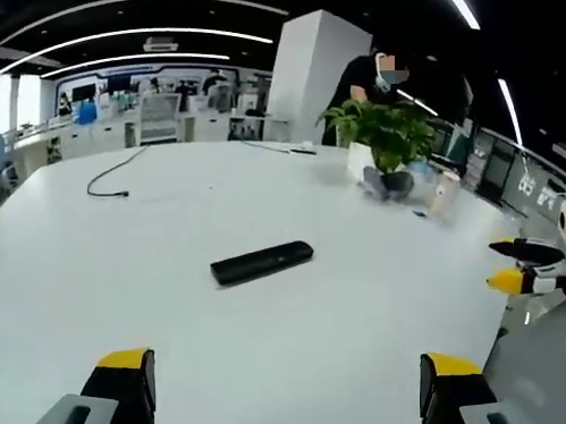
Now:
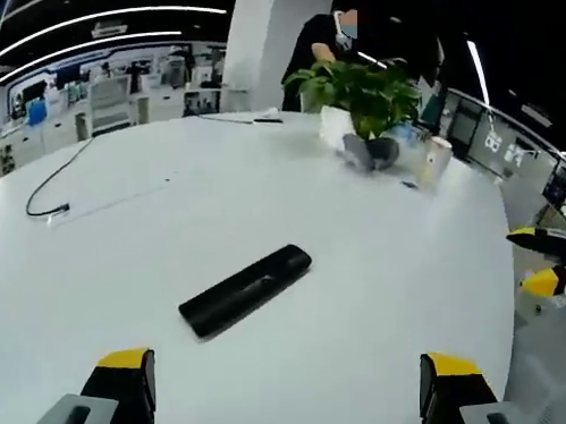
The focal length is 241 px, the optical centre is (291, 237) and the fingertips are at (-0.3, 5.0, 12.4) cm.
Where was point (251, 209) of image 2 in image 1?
[276, 215]
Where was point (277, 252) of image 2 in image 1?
[289, 243]
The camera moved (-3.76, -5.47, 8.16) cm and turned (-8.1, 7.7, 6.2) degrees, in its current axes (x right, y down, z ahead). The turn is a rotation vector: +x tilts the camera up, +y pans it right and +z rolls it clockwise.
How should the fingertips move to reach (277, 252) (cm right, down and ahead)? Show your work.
Match in image 1: (289, 243)
Lens distortion: small
With the camera's turn undone = (289, 243) rotated by (8.1, -7.7, -6.2) degrees = (255, 211)
Disparity in y = 211 - 252 = -41 px
Pixels from centre = 211 - 237 = -26 px
Depth = (focal length * move down - pixels from centre * move ahead) / disparity = (241 * (-5.47) - (-26) * 8.16) / (-41) = (-1318.27 - (-212.16)) / (-41) = -1106.11 / (-41) = 27.0 cm
Right of the camera = (x - centre x) * depth / focal length = (277 - 291) * 27.0 / 241 = -1.6 cm
Down from the camera = (y - centre y) * depth / focal length = (252 - 237) * 27.0 / 241 = 1.7 cm
Offset = (right, down, depth) - fingertips = (-1.6, 1.7, 27.0) - (-0.3, 5.0, 12.4) = (-1.3, -3.3, 14.6) cm
Between the fingers? no
